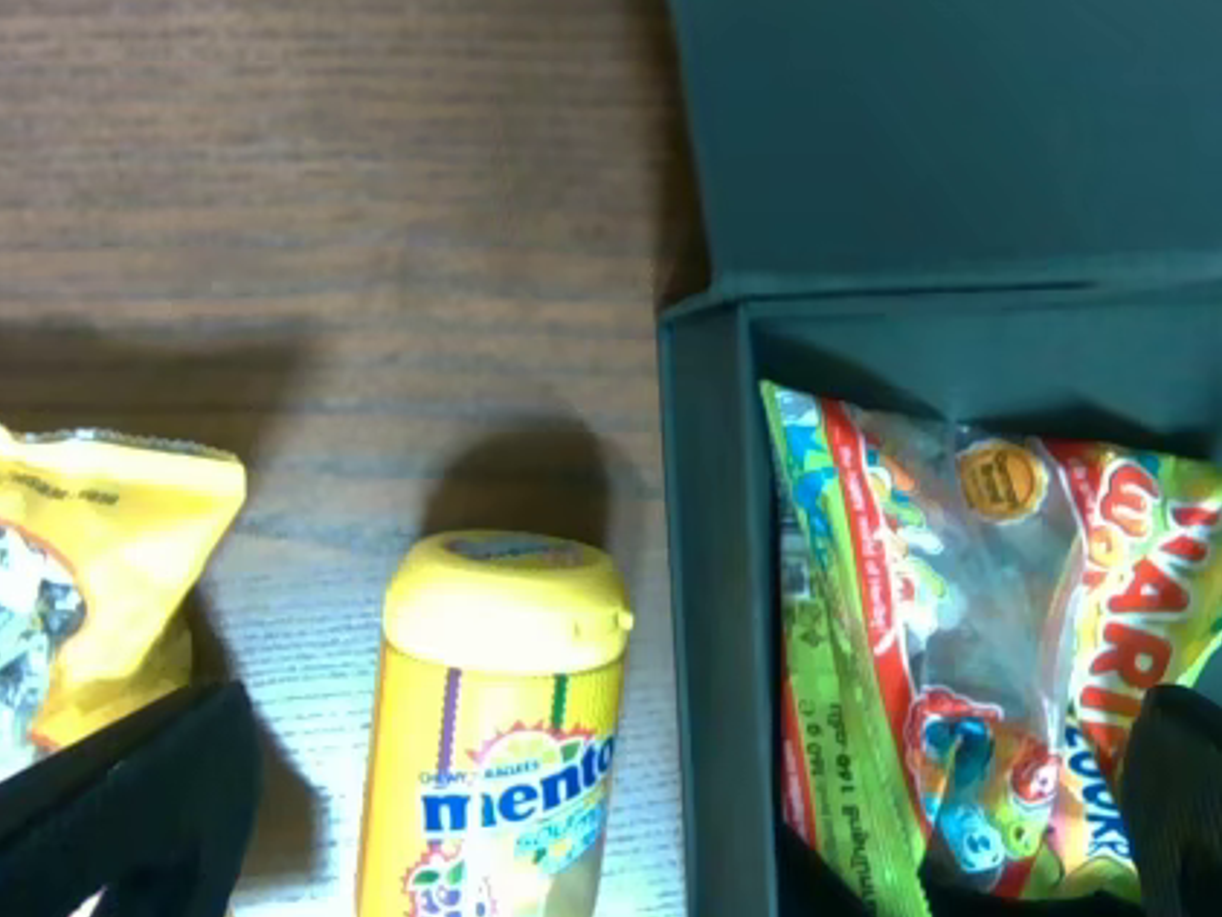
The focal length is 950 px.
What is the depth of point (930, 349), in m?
0.267
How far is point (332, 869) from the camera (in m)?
0.248
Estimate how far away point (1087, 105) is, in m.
0.207
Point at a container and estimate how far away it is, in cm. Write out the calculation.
Location: (506, 616)
Opposite edges: (376, 719), (613, 742)
Apparent size = sqrt((613 - 376)**2 + (742 - 719)**2) = 238 px
Physical size ~ 5.2 cm
Distance = focal length * physical size / apparent size = 950 * 5.2 / 238 = 20.8 cm
